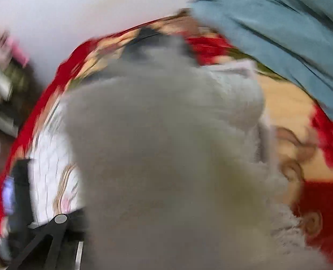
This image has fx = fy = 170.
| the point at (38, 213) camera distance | 26 centimeters. |
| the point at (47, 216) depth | 26 centimeters. |
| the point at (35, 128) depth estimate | 50 centimeters. |
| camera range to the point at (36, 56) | 116 centimeters. |
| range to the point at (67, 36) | 100 centimeters. |
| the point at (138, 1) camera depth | 78 centimeters. |
